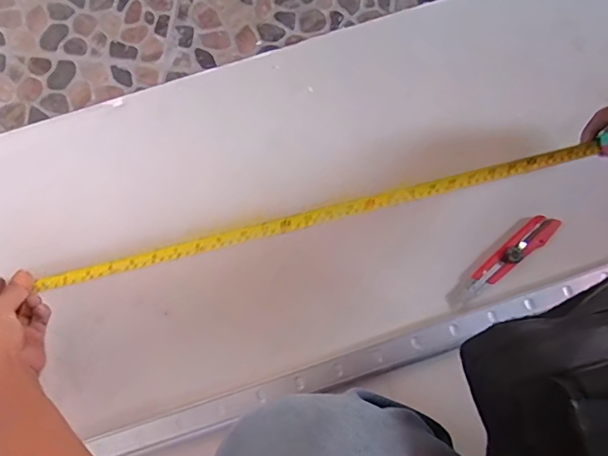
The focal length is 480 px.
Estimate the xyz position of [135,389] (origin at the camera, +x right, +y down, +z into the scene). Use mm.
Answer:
(-215, 207, 598)

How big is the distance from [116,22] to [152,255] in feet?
1.31

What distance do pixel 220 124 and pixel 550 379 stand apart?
576mm

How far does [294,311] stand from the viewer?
607 millimetres

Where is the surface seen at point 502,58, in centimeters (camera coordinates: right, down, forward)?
(30.4, -26.1, 76.5)

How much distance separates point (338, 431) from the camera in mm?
209

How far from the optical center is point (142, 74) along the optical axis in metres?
0.70

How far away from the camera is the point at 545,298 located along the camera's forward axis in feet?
2.06

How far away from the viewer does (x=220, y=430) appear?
1.888ft

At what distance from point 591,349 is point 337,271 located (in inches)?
16.92

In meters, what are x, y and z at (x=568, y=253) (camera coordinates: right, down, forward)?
(0.352, 0.034, 0.671)

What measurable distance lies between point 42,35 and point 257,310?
0.53 m

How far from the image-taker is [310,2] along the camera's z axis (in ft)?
2.37

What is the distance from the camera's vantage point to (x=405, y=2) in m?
0.73

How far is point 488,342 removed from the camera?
22.7cm

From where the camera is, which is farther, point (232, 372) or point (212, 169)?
point (212, 169)

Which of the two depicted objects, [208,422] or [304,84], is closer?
[208,422]

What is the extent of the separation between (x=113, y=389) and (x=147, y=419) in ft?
0.20

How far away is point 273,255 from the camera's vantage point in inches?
24.23

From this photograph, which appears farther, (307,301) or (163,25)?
(163,25)

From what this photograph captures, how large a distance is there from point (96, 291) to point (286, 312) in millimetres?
253
